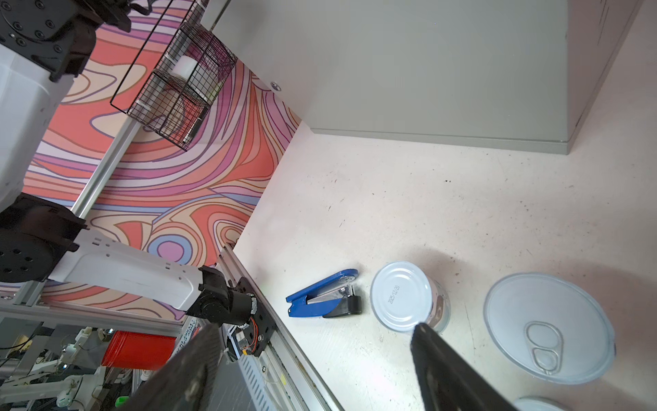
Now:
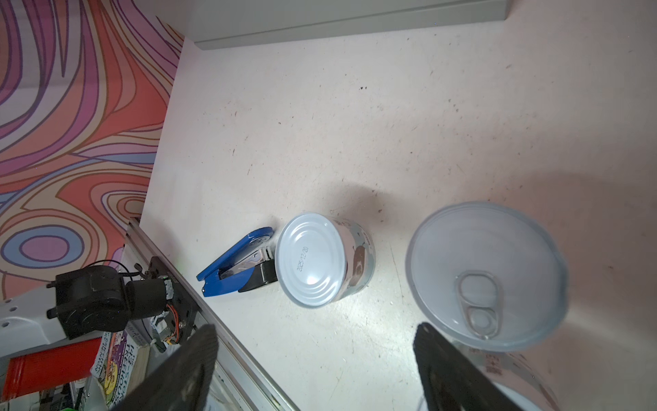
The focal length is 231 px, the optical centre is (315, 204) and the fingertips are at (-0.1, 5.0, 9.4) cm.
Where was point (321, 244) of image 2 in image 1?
[411, 286]
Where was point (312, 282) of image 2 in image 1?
[401, 313]
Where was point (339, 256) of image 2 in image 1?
[426, 297]
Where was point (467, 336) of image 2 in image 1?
[532, 369]
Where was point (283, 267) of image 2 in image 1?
[375, 298]
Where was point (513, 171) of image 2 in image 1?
[577, 262]
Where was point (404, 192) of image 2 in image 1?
[479, 263]
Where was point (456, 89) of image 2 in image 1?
[527, 194]
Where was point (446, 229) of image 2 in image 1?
[517, 289]
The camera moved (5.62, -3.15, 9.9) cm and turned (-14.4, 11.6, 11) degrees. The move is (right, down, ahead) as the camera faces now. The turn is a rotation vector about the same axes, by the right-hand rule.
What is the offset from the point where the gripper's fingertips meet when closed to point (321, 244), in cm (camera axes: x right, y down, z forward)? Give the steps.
Same point in image 1: (411, 286)
Lens distortion: small
Without the rotation = (411, 286) rotated by (14.4, -11.6, -11) degrees = (364, 209)
Disparity in x = 364 - 321 = 43 px
Pixels from centre = 364 - 315 = 49 px
Depth = (focal length * move right - pixels from centre * move ahead) / disparity = (231 * 5.62 - 49 * 9.9) / 43 = (1298.22 - 485.1) / 43 = 813.12 / 43 = 18.9 cm
Right of the camera ≈ 0.5 cm
Down from the camera ≈ 3.0 cm
Offset = (right, down, depth) - fingertips = (0.5, 3.0, 18.9) - (-0.1, 5.0, 9.4) = (0.6, -2.0, 9.5) cm
Between the fingers? no
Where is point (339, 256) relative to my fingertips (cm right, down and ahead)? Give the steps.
Same point in image 1: (426, 297)
Lens distortion: small, but non-square pixels can throw off triangulation
Estimated depth ≈ 17.9 cm
Right of the camera ≈ 1.9 cm
Down from the camera ≈ 3.8 cm
Offset = (right, down, depth) - fingertips = (1.9, 3.8, 17.9) - (-0.1, 5.0, 9.4) = (2.0, -1.2, 8.5) cm
Between the fingers? no
